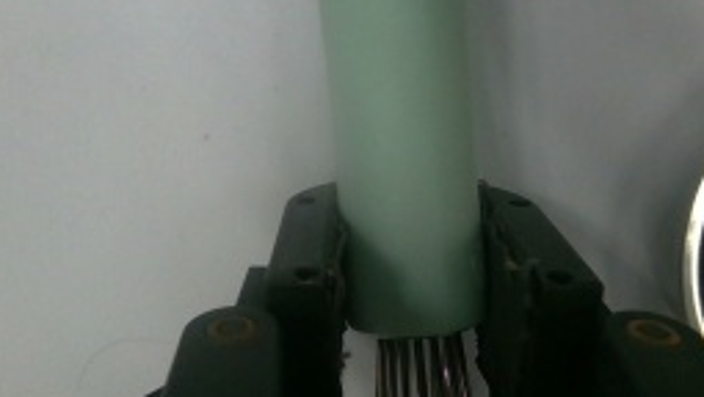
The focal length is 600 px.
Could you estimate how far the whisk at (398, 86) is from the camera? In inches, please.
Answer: Approximately 3.3 inches.
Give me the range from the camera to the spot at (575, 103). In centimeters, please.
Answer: Depth: 11.0 centimeters.
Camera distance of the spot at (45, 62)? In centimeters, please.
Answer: 11.6 centimeters, roughly.
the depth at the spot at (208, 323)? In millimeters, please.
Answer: About 73 millimeters.
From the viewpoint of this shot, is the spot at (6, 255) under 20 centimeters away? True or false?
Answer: true
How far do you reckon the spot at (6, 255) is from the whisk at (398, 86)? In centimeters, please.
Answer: Roughly 9.0 centimeters in a straight line.
